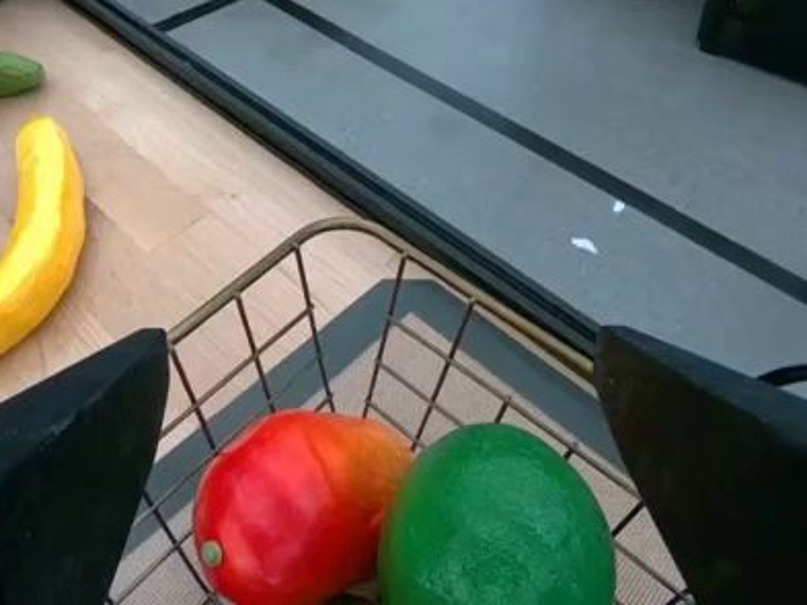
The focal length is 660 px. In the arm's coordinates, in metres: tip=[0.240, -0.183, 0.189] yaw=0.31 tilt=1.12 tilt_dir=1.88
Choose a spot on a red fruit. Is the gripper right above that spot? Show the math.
Red fruit: pixel (302, 480)
Going straight down, the gripper lands at: (355, 578)
Offset right in the image ≈ -0.015 m
Offset up in the image ≈ 0.024 m
Image right, in the arm's axes = (cos(yaw), sin(yaw)) = (cos(0.31), sin(0.31)) = (0.952, 0.305)
Image up, in the arm's axes = (-sin(yaw), cos(yaw)) = (-0.305, 0.952)
Move = offset right · image right + offset up · image up = -0.015 · (0.952, 0.305) + 0.024 · (-0.305, 0.952) = (-0.022, 0.018) m
Goal = tip + move = (0.240, -0.183) + (-0.022, 0.018) = (0.218, -0.165) m
Length of the move = √((-0.022)² + 0.018²) = 0.028 m
Lined up (within 0.02 m)? 0.028 ≥ 0.02, so no
